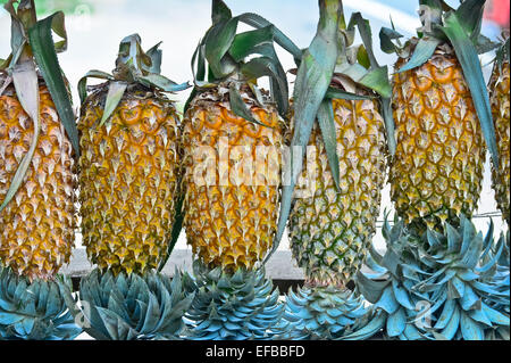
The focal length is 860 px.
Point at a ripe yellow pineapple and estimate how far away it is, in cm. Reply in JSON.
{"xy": [128, 166], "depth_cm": 94.5}
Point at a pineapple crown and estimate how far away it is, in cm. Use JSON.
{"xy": [131, 305], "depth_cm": 97.1}
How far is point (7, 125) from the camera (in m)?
0.95
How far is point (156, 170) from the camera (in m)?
0.95
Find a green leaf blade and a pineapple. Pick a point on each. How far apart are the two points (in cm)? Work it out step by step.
Green leaf blade: pixel (472, 80), depth ~ 94.0 cm
Pineapple: pixel (337, 183), depth ~ 94.2 cm
Gap across the image ~ 18.7 cm
Depth gap = 94.2 - 94.0 = 0.2 cm
Total distance = sqrt(gap across the image**2 + depth gap**2) = sqrt(18.7**2 + 0.2**2) = 18.7 cm
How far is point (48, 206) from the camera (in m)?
0.95
